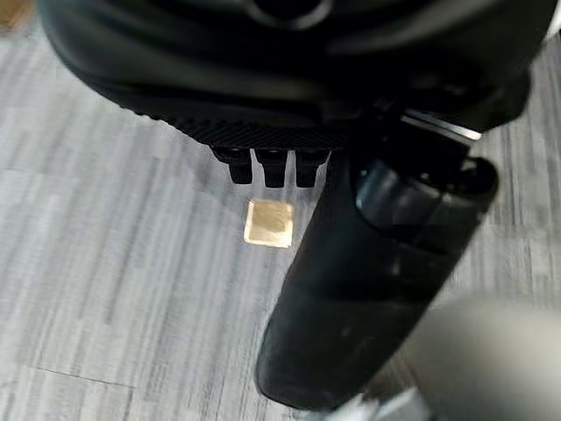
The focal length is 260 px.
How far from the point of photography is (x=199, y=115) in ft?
0.210

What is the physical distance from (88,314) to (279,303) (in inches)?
30.49

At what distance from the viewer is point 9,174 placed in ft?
2.556

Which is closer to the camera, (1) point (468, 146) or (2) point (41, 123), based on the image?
(1) point (468, 146)

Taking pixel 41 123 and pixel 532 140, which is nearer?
pixel 532 140

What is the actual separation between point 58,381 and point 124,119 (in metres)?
0.708

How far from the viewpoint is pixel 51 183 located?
75.8 centimetres

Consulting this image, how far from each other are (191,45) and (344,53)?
27mm

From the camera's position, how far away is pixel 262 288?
2.079ft

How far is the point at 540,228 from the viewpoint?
2.071 ft

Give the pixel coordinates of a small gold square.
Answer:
[269,223]

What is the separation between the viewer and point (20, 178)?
77.1cm

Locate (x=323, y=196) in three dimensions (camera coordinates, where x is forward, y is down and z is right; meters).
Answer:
(0.069, -0.006, 0.007)

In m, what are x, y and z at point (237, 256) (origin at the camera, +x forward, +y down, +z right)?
(0.658, 0.088, -0.140)

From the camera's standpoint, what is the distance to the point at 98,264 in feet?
2.230

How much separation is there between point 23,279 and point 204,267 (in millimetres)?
489

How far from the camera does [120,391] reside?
60.0 cm

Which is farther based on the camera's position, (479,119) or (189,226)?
(189,226)
